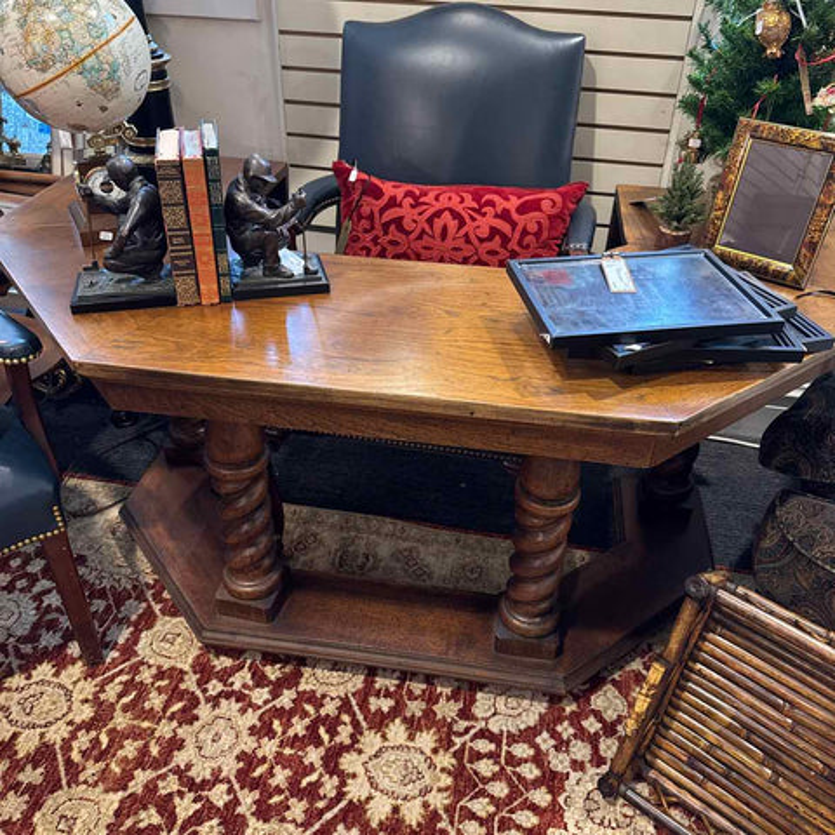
How long is the red patterned pillow physically, in m? Answer in JSON.
=> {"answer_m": 0.48}
